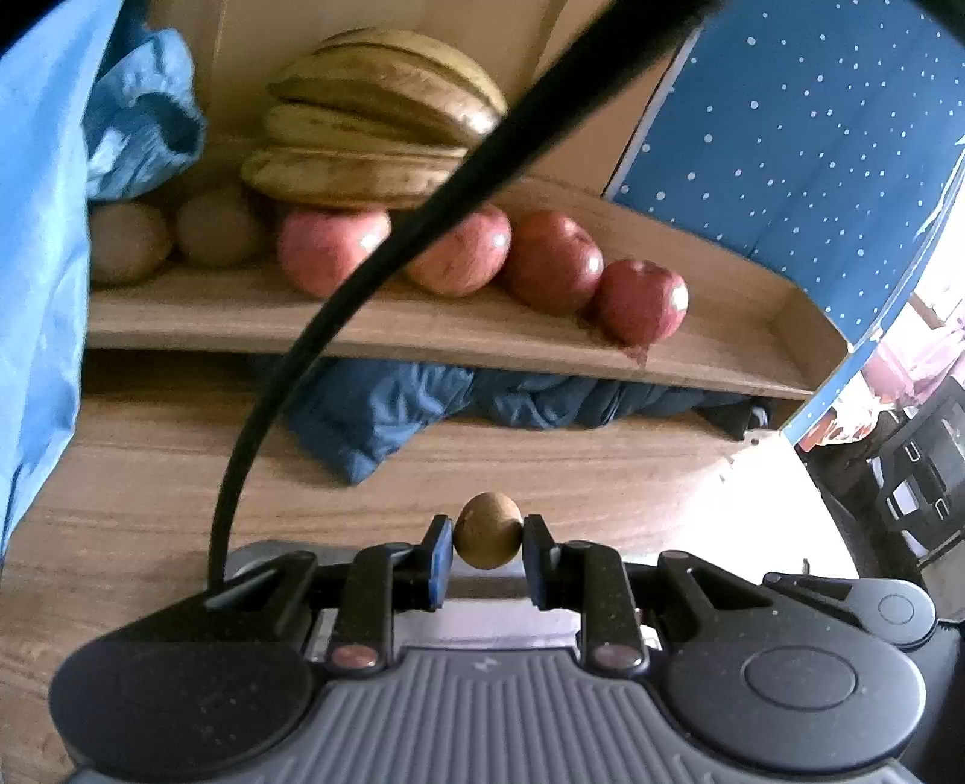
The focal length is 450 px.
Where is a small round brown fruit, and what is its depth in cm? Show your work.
Location: (487, 527)
Edge pixels: (484, 570), (490, 492)
Apparent span = √((490 − 484)² + (570 − 492)²) = 78 px
True span ≈ 2.7 cm
Distance = focal length × true span ÷ apparent span = 450 × 2.7 ÷ 78 = 15.6 cm
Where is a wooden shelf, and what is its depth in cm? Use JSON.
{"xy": [459, 336], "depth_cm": 25.6}
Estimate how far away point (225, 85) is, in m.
0.182
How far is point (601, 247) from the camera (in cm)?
33.2
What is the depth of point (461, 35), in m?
0.201
